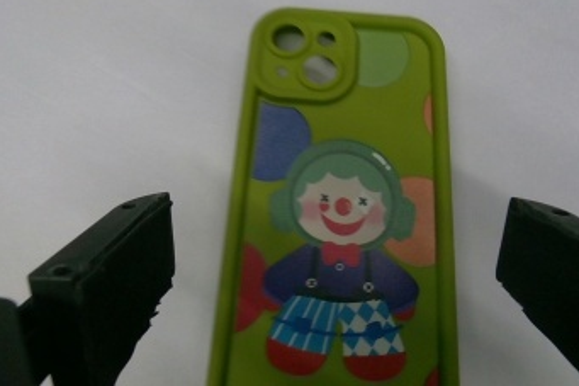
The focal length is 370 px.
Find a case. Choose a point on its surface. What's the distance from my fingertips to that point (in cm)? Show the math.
Where the fingertips would meet: pixel (327, 203), depth ≈ 11.2 cm
Case: pixel (381, 131), depth ≈ 13.7 cm
Forward = object depth - fingertip depth = 13.7 - 11.2 = 2.5 cm
Right of the fingertips ≈ 2.2 cm
Down from the fingertips ≈ -2.5 cm
Total distance = √(forward² + right² + down²) = √(2.5² + 2.2² + (-2.5)²) = 4.2 cm
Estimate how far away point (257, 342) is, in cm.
12.1
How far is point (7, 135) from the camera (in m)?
0.143
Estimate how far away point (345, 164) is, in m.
0.133
